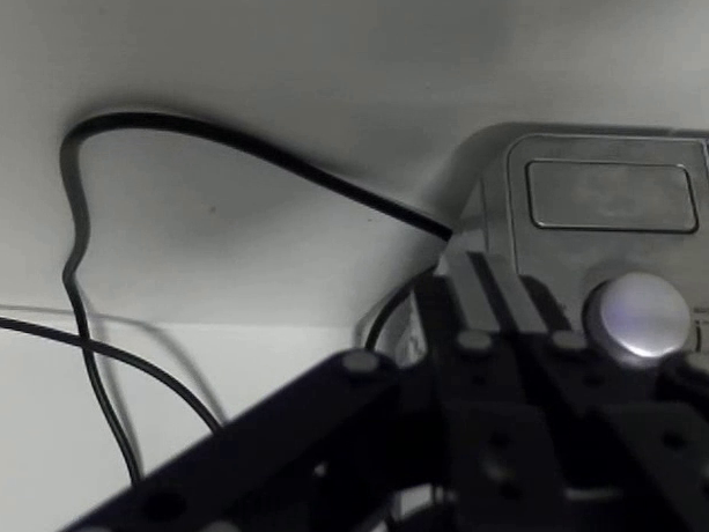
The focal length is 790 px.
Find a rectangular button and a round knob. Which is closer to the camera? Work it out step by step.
Rectangular button: pixel (612, 197), depth ≈ 28.5 cm
Round knob: pixel (642, 316), depth ≈ 25.5 cm
Compare the depths: 25.5 < 28.5
Closer to the camera: round knob
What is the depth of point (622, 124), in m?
0.313
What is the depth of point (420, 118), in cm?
31.2
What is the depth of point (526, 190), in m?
0.284
